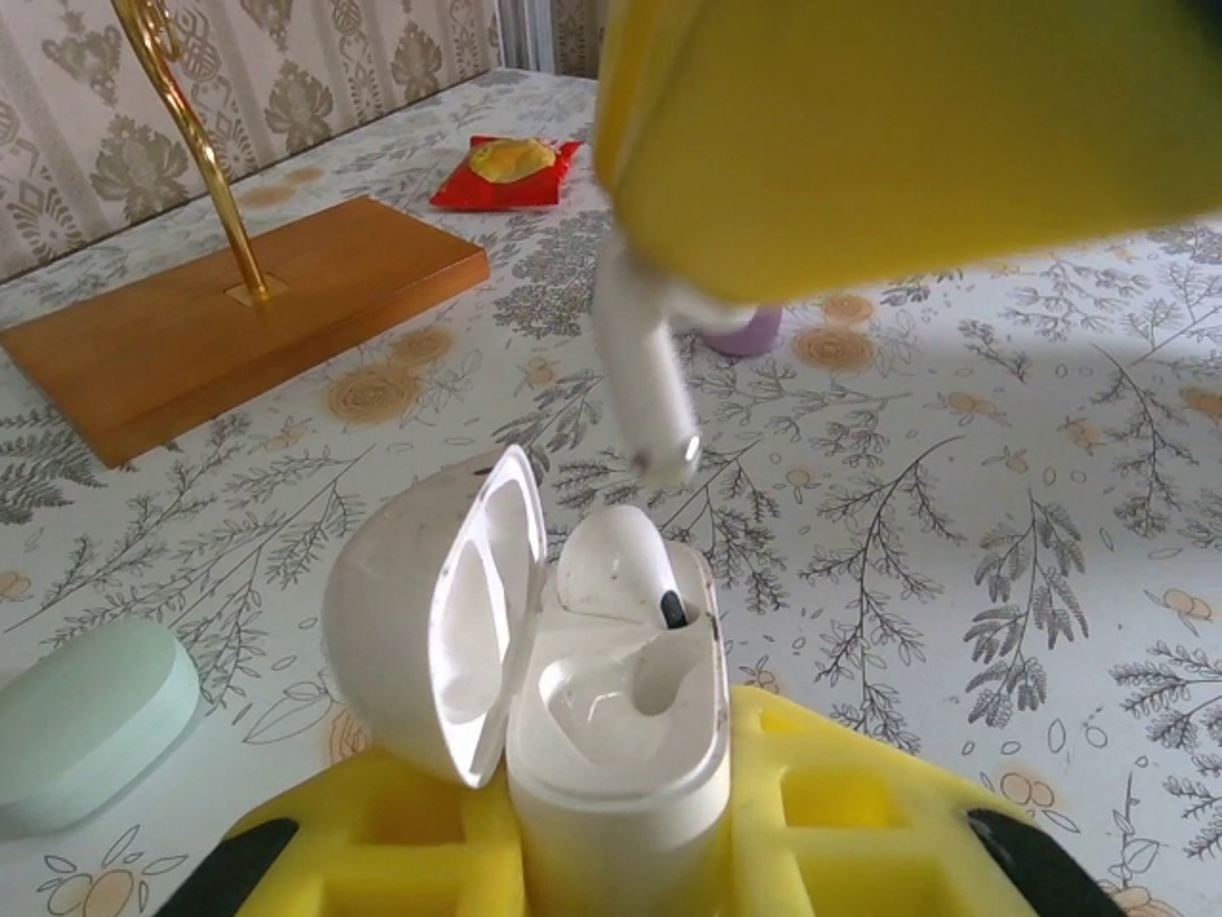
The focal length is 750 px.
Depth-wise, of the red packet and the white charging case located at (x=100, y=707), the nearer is the white charging case.
